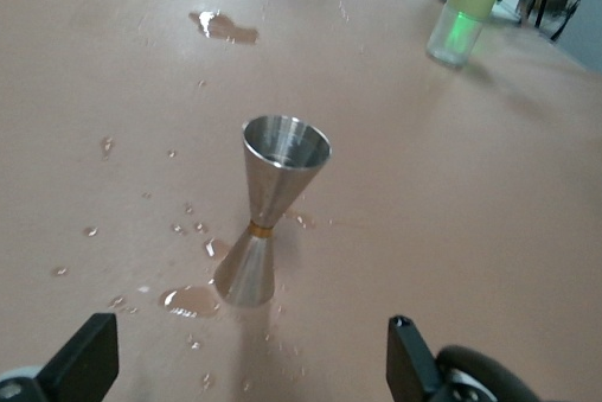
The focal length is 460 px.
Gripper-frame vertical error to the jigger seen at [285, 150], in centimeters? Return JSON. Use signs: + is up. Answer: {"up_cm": 6.3}
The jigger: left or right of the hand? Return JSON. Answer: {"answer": "right"}
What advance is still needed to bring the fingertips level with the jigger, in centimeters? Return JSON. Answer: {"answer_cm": 9.8}
